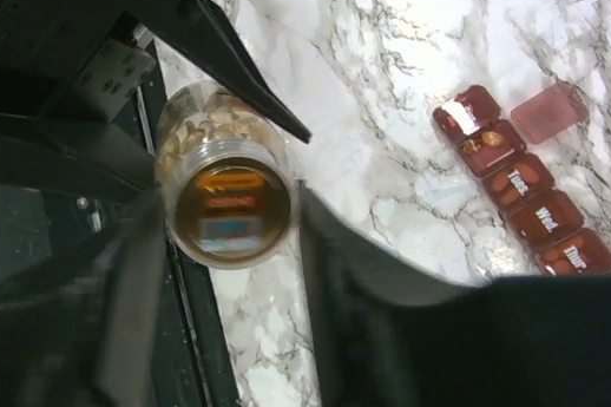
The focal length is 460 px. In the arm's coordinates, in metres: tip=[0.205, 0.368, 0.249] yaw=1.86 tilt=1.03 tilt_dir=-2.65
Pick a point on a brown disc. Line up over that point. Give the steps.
Brown disc: at (229, 201)
Where the gripper would land: (230, 197)
Error right in the picture: about 0.003 m
Error up in the picture: about -0.001 m
Picture right, in the arm's axes = (cos(yaw), sin(yaw)) = (cos(1.86), sin(1.86)) = (-0.285, 0.958)
Picture up, in the arm's axes = (-sin(yaw), cos(yaw)) = (-0.958, -0.285)
Move = error right * picture right + error up * picture up = 0.003 * (-0.285, 0.958) + (-0.001) * (-0.958, -0.285) = (0.000, 0.003) m
Target = tip + move = (0.205, 0.368) + (0.000, 0.003) = (0.205, 0.371) m
Length of the move = sqrt(0.000^2 + 0.003^2) = 0.003 m
Lined up before moving (within 0.02 m)? 0.003 < 0.02, so yes
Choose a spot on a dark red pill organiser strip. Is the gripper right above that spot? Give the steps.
Dark red pill organiser strip: at (520, 186)
Where the gripper would land: (230, 197)
Error right in the picture: about 0.125 m
Error up in the picture: about 0.003 m
Picture right, in the arm's axes = (cos(yaw), sin(yaw)) = (cos(1.86), sin(1.86)) = (-0.285, 0.958)
Picture up, in the arm's axes = (-sin(yaw), cos(yaw)) = (-0.958, -0.285)
Move = error right * picture right + error up * picture up = 0.125 * (-0.285, 0.958) + 0.003 * (-0.958, -0.285) = (-0.038, 0.119) m
Target = tip + move = (0.205, 0.368) + (-0.038, 0.119) = (0.167, 0.487) m
Length of the move = sqrt((-0.038)^2 + 0.119^2) = 0.125 m
Lined up (within 0.02 m)? 0.125 >= 0.02, so no
